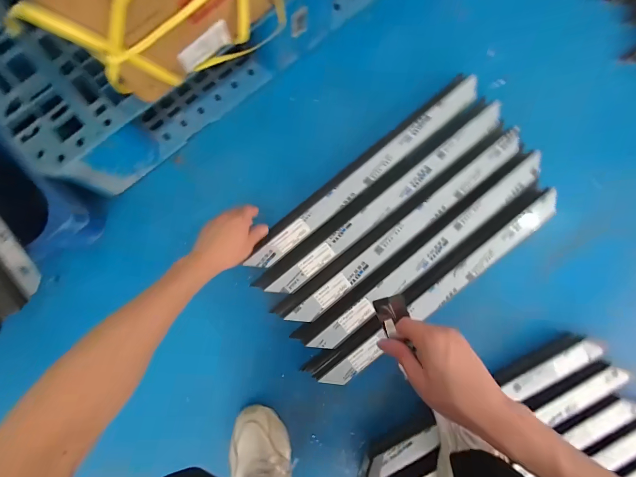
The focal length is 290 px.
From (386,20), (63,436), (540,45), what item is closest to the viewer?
(63,436)

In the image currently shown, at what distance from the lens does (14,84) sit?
1.479 ft

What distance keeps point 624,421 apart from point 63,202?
111.4 cm

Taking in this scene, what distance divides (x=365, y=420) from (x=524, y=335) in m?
0.383

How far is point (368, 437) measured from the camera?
0.585 metres

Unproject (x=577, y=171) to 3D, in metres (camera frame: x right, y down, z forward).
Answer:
(0.755, -0.196, 0.842)

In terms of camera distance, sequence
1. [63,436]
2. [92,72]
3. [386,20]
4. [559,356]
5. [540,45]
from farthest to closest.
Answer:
1. [386,20]
2. [540,45]
3. [559,356]
4. [92,72]
5. [63,436]

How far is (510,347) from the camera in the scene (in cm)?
63.8

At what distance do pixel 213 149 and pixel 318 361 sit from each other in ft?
1.653

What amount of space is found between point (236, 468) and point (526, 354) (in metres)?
0.624

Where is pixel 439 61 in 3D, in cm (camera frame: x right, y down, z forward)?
(37.9, -55.0, 90.1)

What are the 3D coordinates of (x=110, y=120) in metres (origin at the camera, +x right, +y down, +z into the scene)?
(-0.325, -0.185, 0.454)

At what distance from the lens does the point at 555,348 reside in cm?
59.0

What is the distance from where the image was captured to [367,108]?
1.027m

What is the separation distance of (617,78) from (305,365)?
38.81 inches

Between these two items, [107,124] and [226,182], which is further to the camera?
[226,182]

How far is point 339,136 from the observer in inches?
42.24

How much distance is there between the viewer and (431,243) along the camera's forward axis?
0.570 m

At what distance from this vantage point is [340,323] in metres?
0.547

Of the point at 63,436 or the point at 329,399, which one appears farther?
the point at 329,399

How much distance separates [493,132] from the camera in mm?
582

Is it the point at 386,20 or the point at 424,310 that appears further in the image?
the point at 386,20

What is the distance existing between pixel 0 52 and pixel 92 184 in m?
0.228
